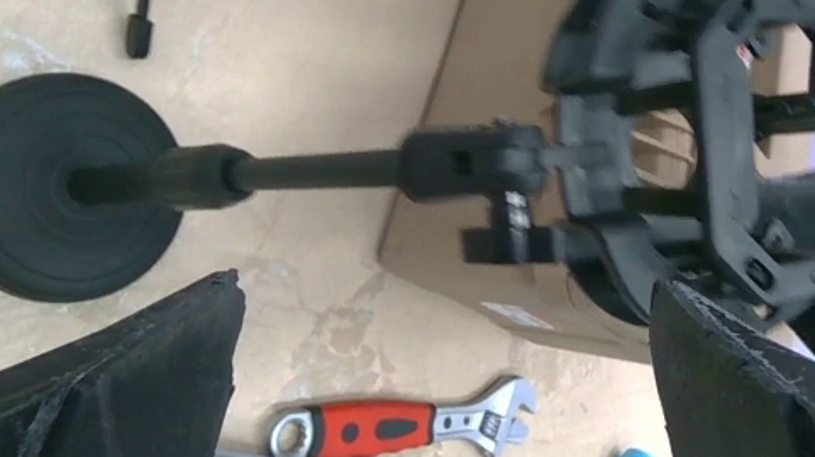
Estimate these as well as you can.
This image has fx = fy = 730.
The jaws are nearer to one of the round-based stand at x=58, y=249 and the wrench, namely the round-based stand.
